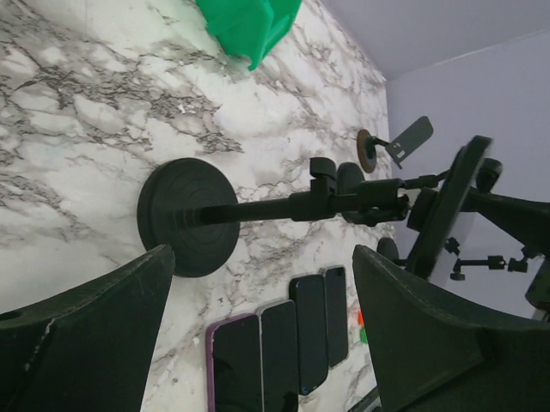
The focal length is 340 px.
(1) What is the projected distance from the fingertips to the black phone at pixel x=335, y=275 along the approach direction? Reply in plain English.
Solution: I'd say 179 mm.
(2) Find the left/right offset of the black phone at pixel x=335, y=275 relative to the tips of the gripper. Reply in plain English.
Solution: Looks like 97 mm to the right.
